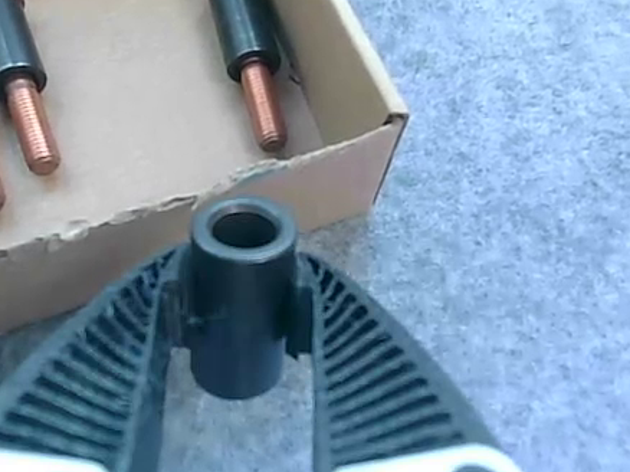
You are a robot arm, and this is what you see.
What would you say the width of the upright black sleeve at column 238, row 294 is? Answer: 2.0 cm
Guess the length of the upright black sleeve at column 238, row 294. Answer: 4.1 cm
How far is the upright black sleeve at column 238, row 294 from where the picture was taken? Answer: 11.3 cm
